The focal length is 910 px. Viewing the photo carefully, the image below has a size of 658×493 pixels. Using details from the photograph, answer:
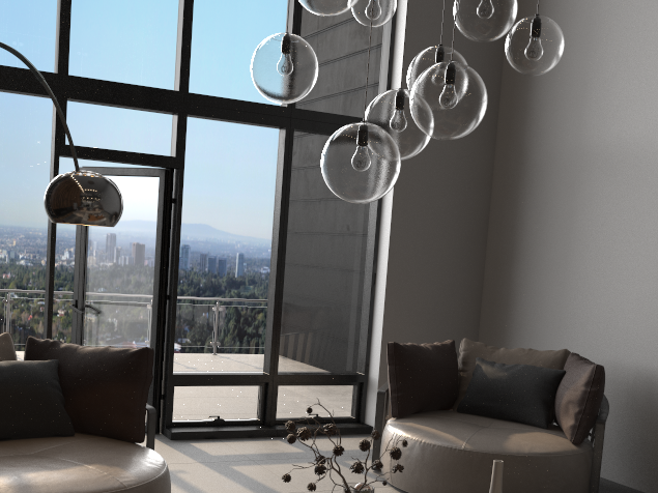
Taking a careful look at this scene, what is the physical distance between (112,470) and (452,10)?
4.92 meters

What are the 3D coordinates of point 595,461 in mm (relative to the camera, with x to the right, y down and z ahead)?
(1618, 1306, 5453)

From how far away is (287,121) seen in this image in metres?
7.02

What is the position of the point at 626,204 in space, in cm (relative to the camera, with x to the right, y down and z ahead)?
(205, -28, 638)

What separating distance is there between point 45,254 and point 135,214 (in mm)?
799

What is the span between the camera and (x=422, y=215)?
7.41 meters

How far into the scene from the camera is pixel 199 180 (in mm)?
6810

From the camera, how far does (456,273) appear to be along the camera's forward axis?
758 cm

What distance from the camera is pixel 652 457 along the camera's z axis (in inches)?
235

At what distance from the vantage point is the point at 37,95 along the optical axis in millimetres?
6222

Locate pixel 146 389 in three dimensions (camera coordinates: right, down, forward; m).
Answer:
(-0.96, 0.75, 4.68)

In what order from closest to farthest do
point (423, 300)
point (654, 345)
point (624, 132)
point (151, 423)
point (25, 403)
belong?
1. point (25, 403)
2. point (151, 423)
3. point (654, 345)
4. point (624, 132)
5. point (423, 300)

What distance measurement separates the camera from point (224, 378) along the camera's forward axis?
6.83m

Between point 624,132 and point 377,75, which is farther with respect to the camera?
point 377,75

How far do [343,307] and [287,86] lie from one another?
437cm

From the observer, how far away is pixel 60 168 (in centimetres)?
2263

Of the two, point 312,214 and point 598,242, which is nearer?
point 598,242

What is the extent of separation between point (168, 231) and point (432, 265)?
2191mm

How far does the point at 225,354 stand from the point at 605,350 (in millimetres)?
2803

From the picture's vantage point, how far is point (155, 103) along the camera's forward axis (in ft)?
21.4

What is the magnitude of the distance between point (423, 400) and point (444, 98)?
358cm

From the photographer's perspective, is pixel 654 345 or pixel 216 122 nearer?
pixel 654 345

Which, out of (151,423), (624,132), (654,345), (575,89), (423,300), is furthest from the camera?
(423,300)
